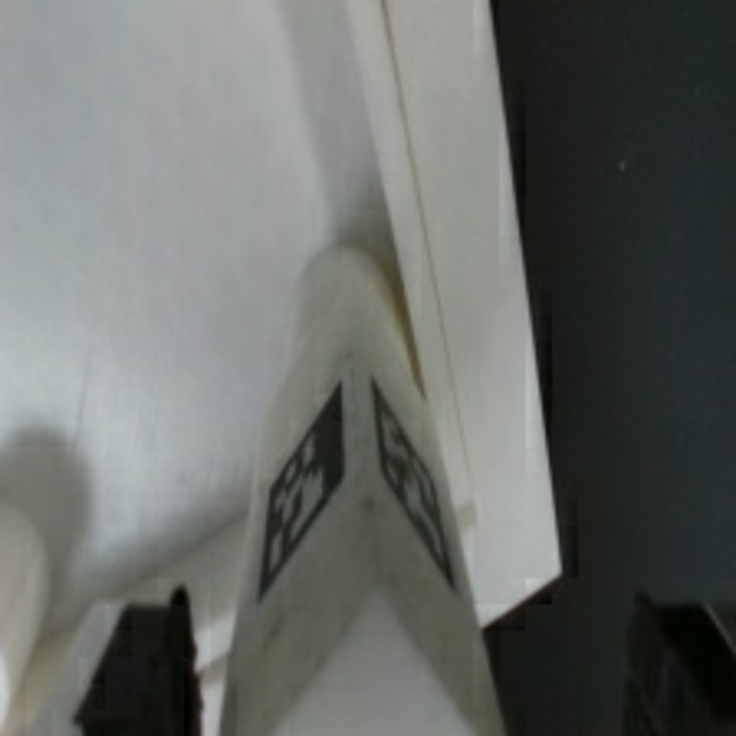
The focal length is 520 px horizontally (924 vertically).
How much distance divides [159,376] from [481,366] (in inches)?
3.58

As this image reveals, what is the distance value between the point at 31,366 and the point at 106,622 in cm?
9.3

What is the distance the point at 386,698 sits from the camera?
0.213ft

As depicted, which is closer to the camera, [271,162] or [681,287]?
[271,162]

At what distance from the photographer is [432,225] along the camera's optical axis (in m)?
0.120

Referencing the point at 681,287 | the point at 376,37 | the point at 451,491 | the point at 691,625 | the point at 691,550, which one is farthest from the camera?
the point at 691,550

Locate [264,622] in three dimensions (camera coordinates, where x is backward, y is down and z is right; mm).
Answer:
(-80, 23, -17)

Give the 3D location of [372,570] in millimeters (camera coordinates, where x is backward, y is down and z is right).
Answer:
(-65, 15, 0)

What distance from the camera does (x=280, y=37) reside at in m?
0.132

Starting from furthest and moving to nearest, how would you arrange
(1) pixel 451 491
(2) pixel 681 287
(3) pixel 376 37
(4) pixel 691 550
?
(4) pixel 691 550, (2) pixel 681 287, (1) pixel 451 491, (3) pixel 376 37

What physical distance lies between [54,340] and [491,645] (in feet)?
0.494

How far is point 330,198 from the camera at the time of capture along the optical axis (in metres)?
0.142

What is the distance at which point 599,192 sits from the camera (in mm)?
151

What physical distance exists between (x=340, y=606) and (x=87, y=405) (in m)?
0.115

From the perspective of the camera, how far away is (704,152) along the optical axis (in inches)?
5.96

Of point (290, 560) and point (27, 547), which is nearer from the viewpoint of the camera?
point (290, 560)

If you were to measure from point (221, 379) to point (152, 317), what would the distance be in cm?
2.1

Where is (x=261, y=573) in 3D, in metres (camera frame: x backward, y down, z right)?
(-0.090, 0.021, -0.019)

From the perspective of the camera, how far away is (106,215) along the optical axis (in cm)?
13.8

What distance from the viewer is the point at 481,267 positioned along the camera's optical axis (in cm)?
12.3

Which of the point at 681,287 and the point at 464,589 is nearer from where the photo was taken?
the point at 464,589

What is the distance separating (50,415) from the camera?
0.150 meters

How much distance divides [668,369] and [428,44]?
0.108 metres
